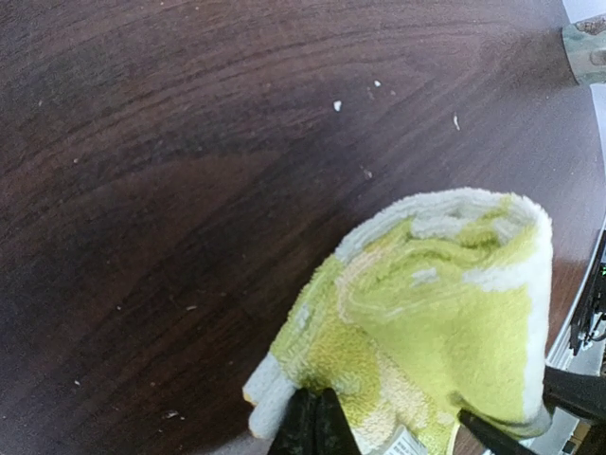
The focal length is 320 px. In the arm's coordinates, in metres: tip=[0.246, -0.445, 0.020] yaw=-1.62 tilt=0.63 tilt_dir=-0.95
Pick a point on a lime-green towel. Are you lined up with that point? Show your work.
Lime-green towel: at (419, 321)
Spot straight below the gripper: (299, 388)
Gap right in the picture ≈ 0.016 m
Gap up in the picture ≈ 0.032 m
Picture right, in the arm's axes = (cos(yaw), sin(yaw)) = (cos(-1.62), sin(-1.62)) = (-0.049, -0.999)
Picture up, in the arm's axes = (-sin(yaw), cos(yaw)) = (0.999, -0.049)
Move = gap right * picture right + gap up * picture up = 0.016 * (-0.049, -0.999) + 0.032 * (0.999, -0.049) = (0.031, -0.018) m
Goal = tip + move = (0.246, -0.445) + (0.031, -0.018) = (0.277, -0.463) m
Distance to move = sqrt(0.031^2 + (-0.018)^2) = 0.036 m
Lined up (within 0.02 m)? 0.036 >= 0.02, so no
